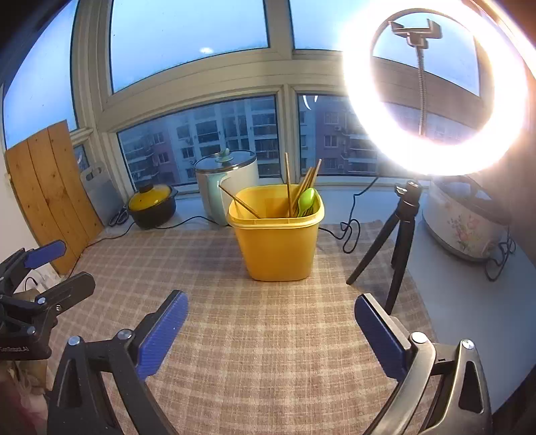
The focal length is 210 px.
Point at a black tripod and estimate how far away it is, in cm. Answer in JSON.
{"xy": [406, 210], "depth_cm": 22.9}
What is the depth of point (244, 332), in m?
0.291
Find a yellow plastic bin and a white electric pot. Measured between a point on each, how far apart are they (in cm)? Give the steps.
Yellow plastic bin: pixel (278, 245), depth ≈ 30.4 cm
White electric pot: pixel (235, 169), depth ≈ 46.3 cm
Difference in the image plane ≈ 19.1 cm
Depth difference = 46.3 - 30.4 = 15.9 cm
Distance = √(difference in the image plane² + depth difference²) = √(19.1² + 15.9²) = 24.9 cm
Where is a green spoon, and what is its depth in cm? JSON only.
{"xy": [306, 200], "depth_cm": 33.3}
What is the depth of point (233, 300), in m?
0.342
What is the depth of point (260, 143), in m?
0.635
